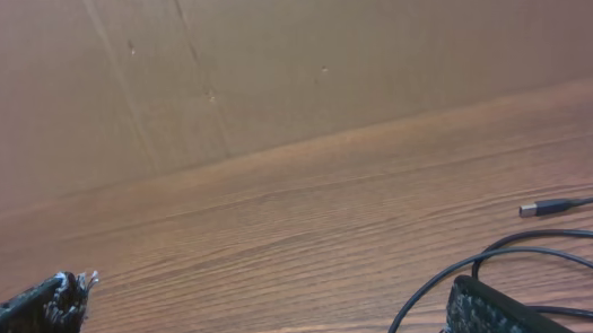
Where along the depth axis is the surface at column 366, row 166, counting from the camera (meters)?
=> 0.508 meters
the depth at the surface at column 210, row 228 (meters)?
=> 0.469 meters
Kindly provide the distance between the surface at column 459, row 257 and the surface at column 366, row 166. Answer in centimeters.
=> 20.0 centimeters
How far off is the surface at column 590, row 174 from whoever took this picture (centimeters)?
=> 38.4 centimeters
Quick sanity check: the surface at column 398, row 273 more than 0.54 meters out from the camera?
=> no
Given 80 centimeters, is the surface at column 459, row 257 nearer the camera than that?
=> yes
